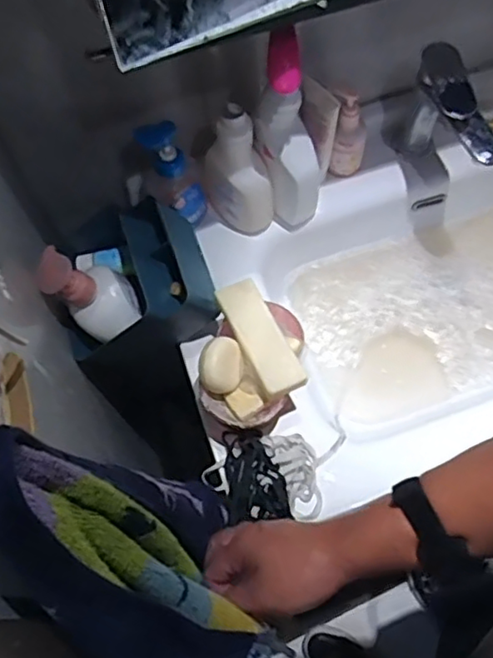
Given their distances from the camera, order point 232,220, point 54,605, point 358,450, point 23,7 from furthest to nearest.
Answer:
point 232,220 → point 358,450 → point 23,7 → point 54,605

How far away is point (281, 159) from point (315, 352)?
27.4cm

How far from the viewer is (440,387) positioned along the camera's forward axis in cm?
83.6

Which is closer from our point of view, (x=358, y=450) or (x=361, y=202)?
(x=358, y=450)

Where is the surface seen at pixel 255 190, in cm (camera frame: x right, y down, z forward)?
(1.2, -17.5, 77.5)

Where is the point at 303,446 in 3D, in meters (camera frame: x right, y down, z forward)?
(0.066, 0.133, 0.698)

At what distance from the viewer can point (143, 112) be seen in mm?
773

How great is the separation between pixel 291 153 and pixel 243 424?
0.326 m

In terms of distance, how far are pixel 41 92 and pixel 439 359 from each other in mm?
606

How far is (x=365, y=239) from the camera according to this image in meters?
0.926

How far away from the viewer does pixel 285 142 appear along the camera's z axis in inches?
28.67

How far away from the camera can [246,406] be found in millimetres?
677

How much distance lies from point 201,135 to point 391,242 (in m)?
0.325

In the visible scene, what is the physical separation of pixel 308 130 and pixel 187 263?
0.231 meters

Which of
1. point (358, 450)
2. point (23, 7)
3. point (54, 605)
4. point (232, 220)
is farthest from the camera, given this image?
point (232, 220)

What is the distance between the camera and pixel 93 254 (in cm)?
79.3

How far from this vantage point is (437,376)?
2.769 feet

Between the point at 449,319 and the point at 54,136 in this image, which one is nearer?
the point at 54,136

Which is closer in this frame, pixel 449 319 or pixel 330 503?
pixel 330 503

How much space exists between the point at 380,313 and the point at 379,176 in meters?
0.199

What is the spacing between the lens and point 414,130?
33.08 inches

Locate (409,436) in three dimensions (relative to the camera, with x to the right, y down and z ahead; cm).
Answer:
(19.5, 12.8, 73.0)

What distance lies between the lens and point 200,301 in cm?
70.4
